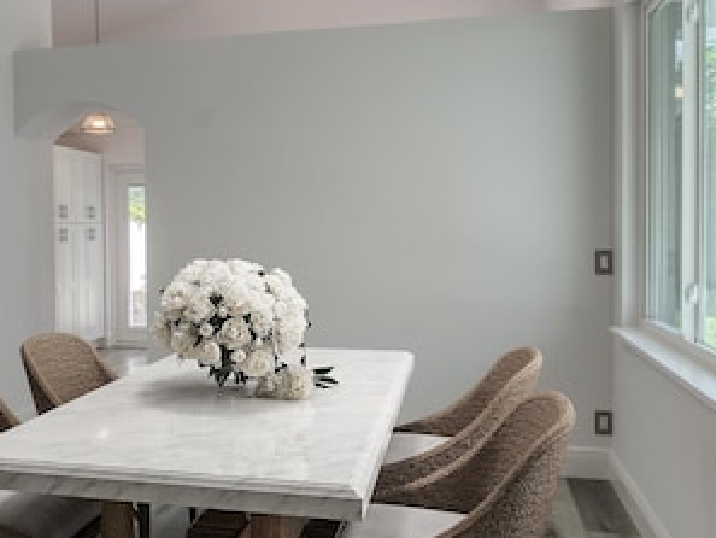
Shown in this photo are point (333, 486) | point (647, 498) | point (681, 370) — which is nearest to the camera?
point (333, 486)

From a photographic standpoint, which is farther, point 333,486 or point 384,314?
point 384,314

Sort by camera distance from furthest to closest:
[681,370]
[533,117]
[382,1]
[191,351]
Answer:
[382,1], [533,117], [681,370], [191,351]

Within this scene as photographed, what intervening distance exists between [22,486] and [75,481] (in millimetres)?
134

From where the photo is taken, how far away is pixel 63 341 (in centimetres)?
314

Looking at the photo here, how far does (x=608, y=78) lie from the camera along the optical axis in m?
4.27

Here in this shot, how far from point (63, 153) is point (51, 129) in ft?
9.54

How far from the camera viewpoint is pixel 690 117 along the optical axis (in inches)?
129

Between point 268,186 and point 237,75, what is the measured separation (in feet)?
2.12

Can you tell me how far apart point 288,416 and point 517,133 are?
258cm

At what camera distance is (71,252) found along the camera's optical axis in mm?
7784

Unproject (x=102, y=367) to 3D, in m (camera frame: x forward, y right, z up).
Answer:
(3.28, -1.06, -0.41)

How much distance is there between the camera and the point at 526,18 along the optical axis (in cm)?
431

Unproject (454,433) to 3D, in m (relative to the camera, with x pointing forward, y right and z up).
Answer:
(3.03, 0.33, -0.59)

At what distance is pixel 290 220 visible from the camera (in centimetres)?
457

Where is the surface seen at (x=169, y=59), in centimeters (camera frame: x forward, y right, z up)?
(458, -108, 120)

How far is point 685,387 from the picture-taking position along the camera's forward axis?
2821 mm

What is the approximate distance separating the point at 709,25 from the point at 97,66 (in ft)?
10.4

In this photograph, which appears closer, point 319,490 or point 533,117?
point 319,490

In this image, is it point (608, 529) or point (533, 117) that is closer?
point (608, 529)

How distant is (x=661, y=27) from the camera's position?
3779 mm

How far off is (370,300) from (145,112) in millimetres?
1677

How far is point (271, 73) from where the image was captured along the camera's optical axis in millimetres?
4516
